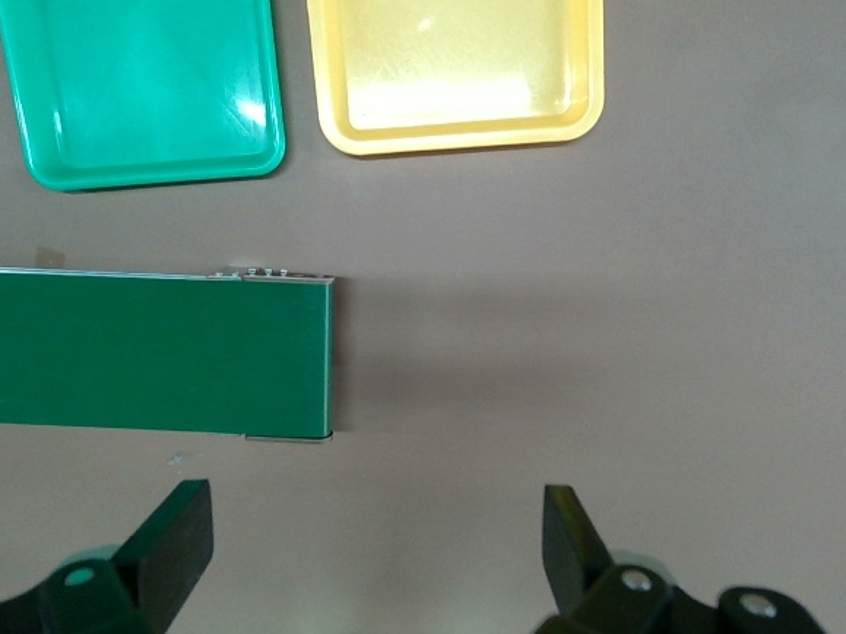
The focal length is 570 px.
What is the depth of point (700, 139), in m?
0.545
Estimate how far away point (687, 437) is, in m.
0.603
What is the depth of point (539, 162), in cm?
55.2
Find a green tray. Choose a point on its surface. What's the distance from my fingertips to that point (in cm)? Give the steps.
Where the fingertips would meet: pixel (382, 498), depth ≈ 16.4 cm
Green tray: pixel (138, 63), depth ≈ 54.1 cm
Forward = object depth - fingertip depth = 54.1 - 16.4 = 37.7 cm
Right of the fingertips ≈ -26.2 cm
Down from the fingertips ≈ -28.2 cm
Total distance = √(forward² + right² + down²) = √(37.7² + (-26.2)² + (-28.2)²) = 53.9 cm
